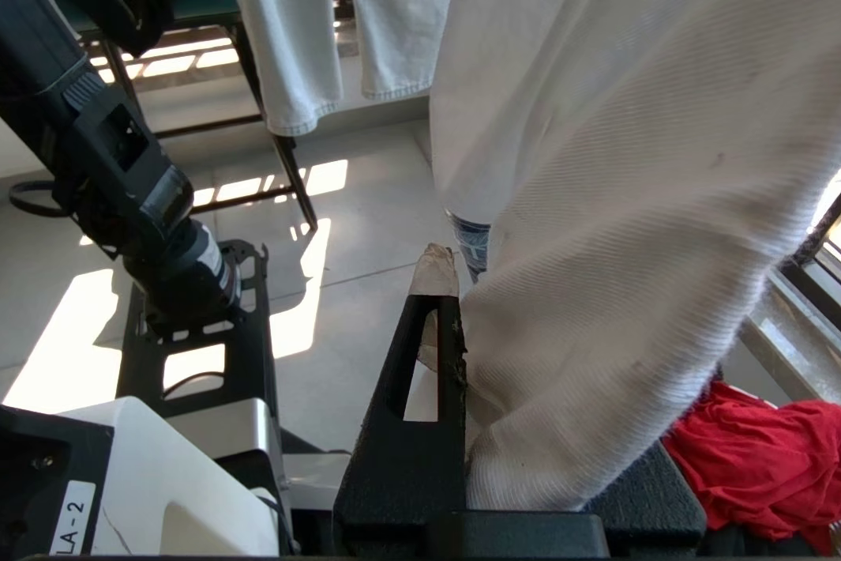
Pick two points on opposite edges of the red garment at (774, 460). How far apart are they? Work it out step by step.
Physical size ≈ 16.2 cm
Endpoints: (756, 536), (788, 403)
Size in pixels = √((788 − 756)² + (536 − 403)²) = 137 px
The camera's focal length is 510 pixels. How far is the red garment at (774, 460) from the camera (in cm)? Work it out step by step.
Distance = focal length × physical size ÷ size in pixels = 510 × 16.2 ÷ 137 = 60.3 cm
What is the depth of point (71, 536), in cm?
20.0
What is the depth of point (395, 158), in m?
1.512
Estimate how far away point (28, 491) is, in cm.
20.3
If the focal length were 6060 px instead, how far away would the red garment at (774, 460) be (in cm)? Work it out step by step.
Distance = focal length × physical size ÷ size in pixels = 6060 × 16.2 ÷ 137 = 716.6 cm
